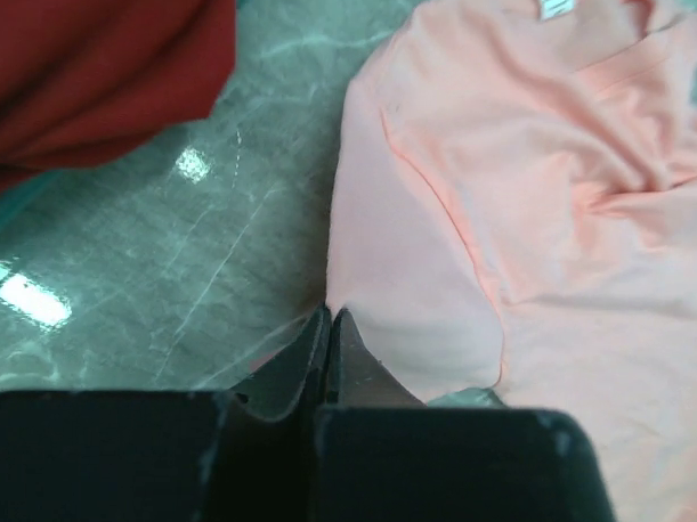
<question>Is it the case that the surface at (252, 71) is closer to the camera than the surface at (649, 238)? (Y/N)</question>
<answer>Y.</answer>
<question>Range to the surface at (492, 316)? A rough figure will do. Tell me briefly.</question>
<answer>Roughly 29 cm from the viewpoint.</answer>
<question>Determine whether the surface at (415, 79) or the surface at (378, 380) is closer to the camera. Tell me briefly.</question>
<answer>Closer: the surface at (378, 380)</answer>
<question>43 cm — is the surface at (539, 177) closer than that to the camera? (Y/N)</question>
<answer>Y.</answer>
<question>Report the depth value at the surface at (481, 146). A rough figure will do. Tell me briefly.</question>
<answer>It's roughly 28 cm from the lens.</answer>
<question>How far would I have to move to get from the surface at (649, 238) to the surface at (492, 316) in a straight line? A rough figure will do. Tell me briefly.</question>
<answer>That's roughly 17 cm.</answer>
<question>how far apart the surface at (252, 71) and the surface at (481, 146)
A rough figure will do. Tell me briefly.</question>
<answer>Approximately 15 cm.</answer>
